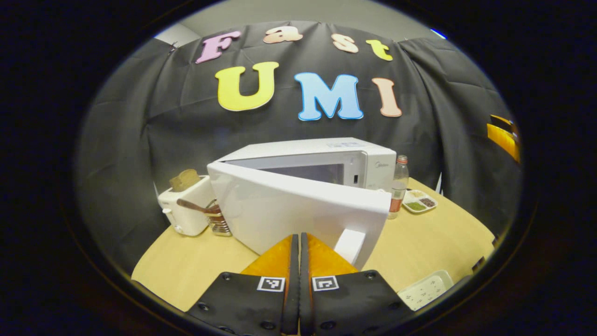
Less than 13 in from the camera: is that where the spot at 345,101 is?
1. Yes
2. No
2
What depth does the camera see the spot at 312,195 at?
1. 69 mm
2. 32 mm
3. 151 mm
3
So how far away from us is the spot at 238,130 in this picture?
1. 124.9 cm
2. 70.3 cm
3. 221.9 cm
2
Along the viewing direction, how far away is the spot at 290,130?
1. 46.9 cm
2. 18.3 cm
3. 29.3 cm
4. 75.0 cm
4
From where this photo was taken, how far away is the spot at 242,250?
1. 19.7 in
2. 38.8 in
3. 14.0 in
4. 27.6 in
3
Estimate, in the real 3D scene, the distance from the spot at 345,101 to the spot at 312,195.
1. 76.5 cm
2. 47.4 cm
1
